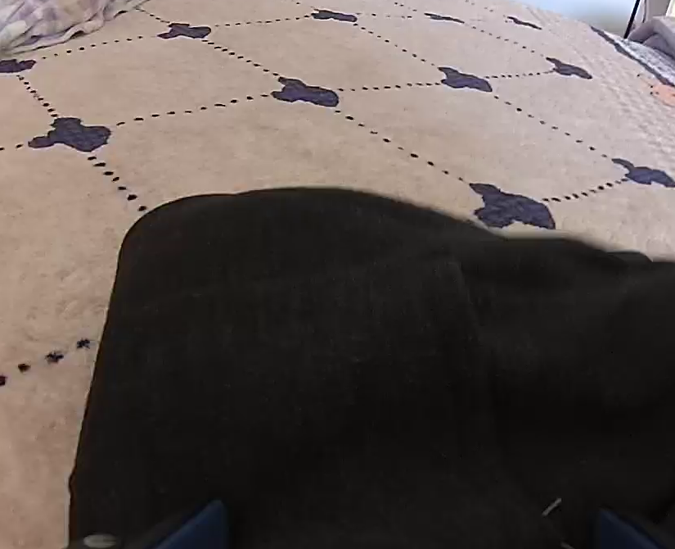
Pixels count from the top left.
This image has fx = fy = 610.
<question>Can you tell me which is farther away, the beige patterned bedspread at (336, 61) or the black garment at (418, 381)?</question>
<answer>The beige patterned bedspread.</answer>
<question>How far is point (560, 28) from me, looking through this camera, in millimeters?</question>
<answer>Approximately 986 millimeters.</answer>
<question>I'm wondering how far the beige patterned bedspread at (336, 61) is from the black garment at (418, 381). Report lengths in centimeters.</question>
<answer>Approximately 50.7 centimeters.</answer>
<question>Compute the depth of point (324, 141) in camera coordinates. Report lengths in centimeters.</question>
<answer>Approximately 42.8 centimeters.</answer>
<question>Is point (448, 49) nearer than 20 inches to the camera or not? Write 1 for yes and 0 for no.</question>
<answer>0</answer>
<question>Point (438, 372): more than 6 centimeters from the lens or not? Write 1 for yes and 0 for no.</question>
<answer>1</answer>
